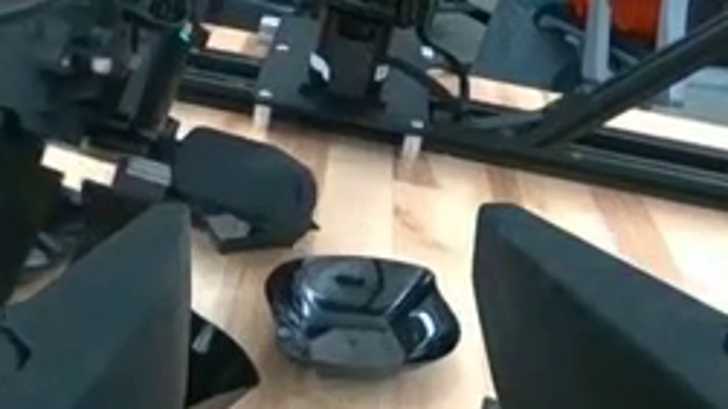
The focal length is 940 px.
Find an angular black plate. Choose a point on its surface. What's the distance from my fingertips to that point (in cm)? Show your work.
Where the fingertips would meet: pixel (339, 254), depth: about 11.0 cm
Angular black plate: pixel (366, 323), depth: about 41.9 cm
Forward = object depth - fingertip depth = 41.9 - 11.0 = 30.9 cm
Right of the fingertips: about 4.1 cm
Down from the fingertips: about 8.5 cm
Total distance = sqrt(forward^2 + right^2 + down^2) = sqrt(30.9^2 + 4.1^2 + 8.5^2) = 32.3 cm
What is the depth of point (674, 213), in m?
0.634
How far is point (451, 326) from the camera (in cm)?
42.4
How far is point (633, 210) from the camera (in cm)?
62.9
